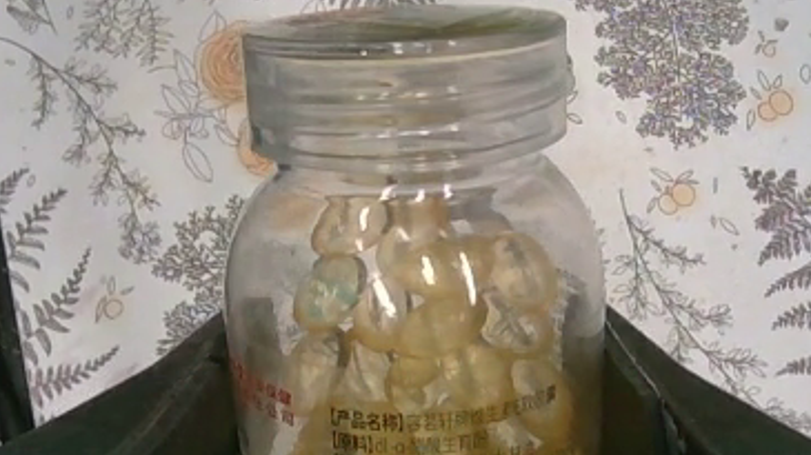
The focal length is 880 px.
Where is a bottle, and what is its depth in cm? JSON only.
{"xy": [416, 296], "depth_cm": 9.5}
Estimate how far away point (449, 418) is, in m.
0.10
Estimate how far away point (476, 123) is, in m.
0.09
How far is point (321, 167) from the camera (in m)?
0.10
